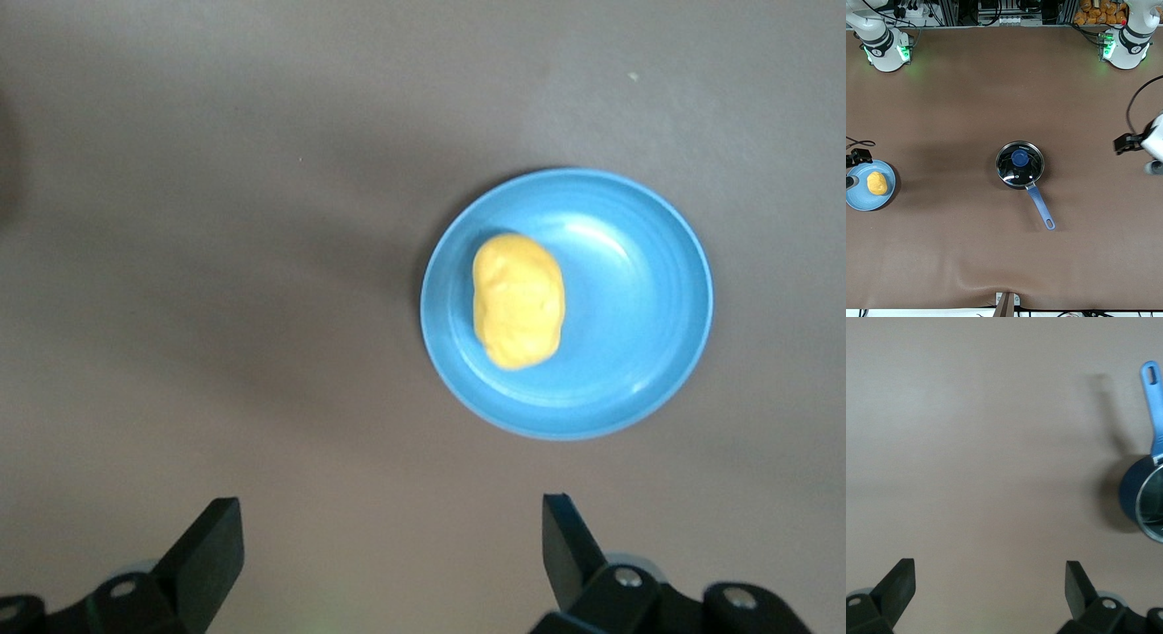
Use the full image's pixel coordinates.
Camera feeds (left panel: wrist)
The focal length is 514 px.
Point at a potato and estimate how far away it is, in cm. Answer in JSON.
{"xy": [517, 300], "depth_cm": 32.2}
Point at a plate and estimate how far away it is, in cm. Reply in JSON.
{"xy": [647, 303], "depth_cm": 35.6}
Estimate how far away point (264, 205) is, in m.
0.385
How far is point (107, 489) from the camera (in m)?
0.504
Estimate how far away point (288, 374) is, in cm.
42.9
